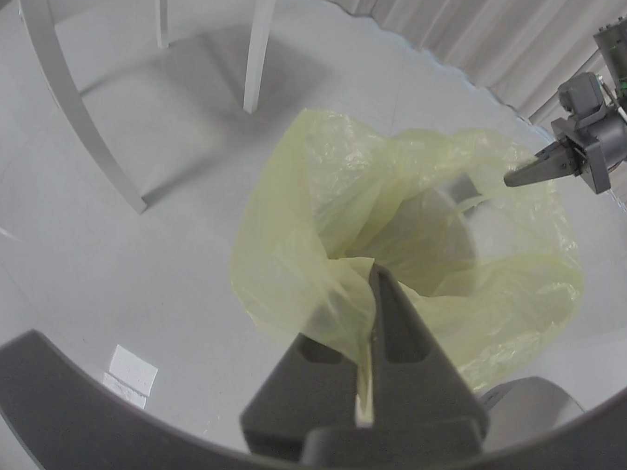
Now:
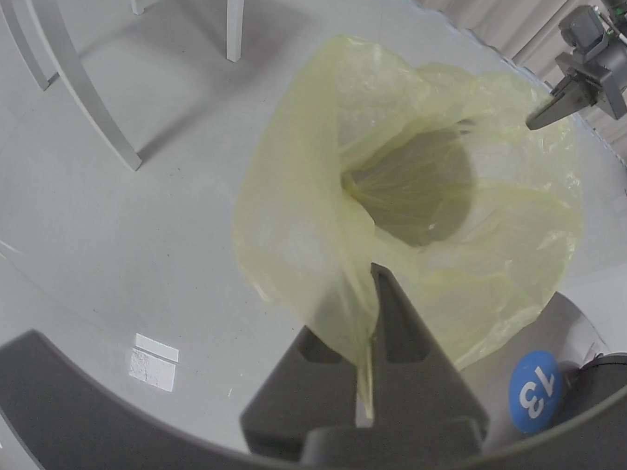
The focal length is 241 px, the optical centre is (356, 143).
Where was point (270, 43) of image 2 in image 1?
[288, 97]
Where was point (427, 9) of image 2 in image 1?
[447, 65]
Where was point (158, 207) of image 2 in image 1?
[158, 254]
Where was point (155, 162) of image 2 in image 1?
[160, 208]
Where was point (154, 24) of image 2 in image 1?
[177, 63]
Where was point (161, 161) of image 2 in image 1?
[166, 208]
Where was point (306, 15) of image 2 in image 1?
[326, 68]
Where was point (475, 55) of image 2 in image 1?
[492, 114]
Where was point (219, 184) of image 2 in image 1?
[219, 240]
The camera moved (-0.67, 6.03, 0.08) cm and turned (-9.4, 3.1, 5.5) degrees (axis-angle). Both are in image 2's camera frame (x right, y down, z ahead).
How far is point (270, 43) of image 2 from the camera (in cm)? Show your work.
Match in image 1: (288, 97)
Lens distortion: too large to triangulate
Depth by eye ≈ 61.8 cm
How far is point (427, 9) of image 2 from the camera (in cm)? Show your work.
Match in image 1: (447, 65)
Lens distortion: too large to triangulate
Depth by eye ≈ 121.4 cm
